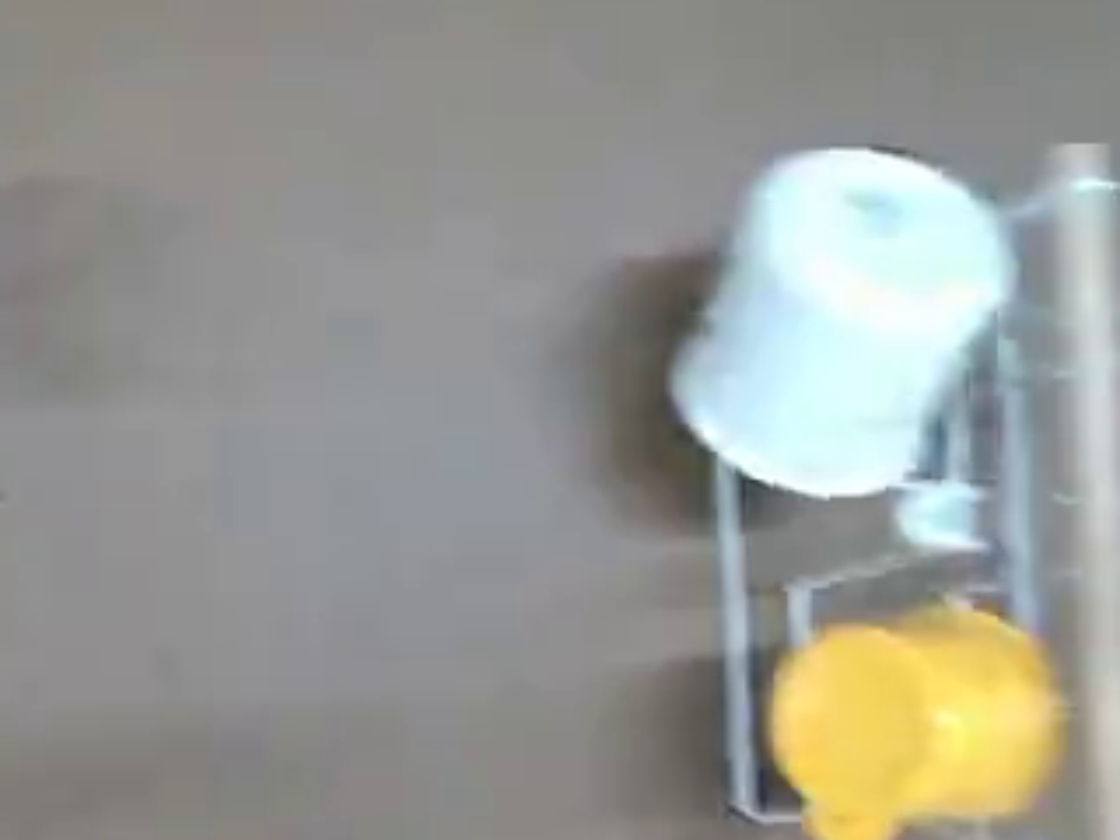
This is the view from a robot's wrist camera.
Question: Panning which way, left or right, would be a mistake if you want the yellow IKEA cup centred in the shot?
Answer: left

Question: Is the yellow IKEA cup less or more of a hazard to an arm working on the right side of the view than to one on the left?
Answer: more

